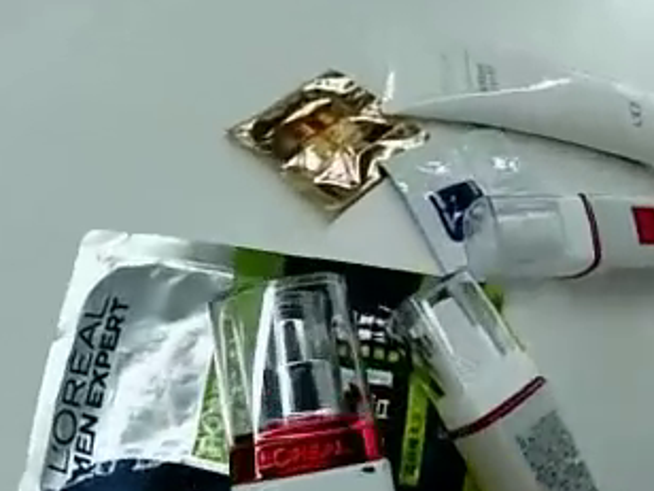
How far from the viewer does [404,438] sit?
0.424ft

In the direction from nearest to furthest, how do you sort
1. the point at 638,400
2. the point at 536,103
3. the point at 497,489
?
1. the point at 497,489
2. the point at 638,400
3. the point at 536,103

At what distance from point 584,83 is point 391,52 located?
0.101 meters

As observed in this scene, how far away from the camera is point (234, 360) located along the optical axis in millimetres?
109

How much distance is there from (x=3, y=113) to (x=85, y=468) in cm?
21.8

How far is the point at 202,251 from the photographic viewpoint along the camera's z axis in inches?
6.36

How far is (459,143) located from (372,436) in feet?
0.454

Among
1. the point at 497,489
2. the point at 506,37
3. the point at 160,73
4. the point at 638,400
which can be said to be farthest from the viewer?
the point at 506,37

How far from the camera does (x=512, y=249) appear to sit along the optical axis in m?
0.146

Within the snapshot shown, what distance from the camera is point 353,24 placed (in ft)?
0.785

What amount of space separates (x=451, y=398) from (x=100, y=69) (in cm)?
24.7

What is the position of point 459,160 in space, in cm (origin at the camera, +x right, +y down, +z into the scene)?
(5.6, -3.8, 18.6)

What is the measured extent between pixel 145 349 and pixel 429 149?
13.8cm

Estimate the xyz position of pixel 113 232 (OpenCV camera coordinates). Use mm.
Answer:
(-86, -8, 169)

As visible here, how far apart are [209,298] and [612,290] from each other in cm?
16.2

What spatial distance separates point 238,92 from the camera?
208 millimetres

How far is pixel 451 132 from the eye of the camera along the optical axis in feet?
0.638

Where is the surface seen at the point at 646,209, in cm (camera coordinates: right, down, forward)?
(12.5, -2.1, 14.5)

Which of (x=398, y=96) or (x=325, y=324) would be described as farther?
(x=398, y=96)

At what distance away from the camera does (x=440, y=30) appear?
0.240 m

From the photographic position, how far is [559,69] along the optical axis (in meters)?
0.202

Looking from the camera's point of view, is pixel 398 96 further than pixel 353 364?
Yes
